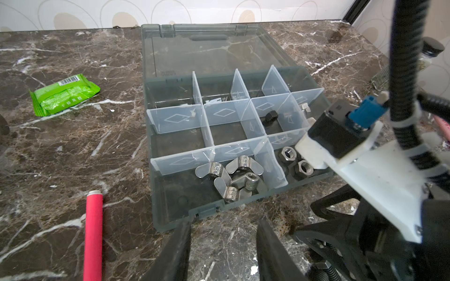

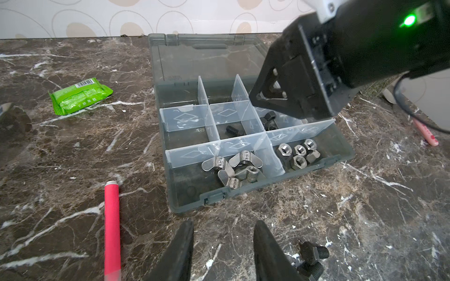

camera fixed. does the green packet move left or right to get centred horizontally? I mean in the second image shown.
Right
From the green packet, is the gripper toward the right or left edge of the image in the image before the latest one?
Right
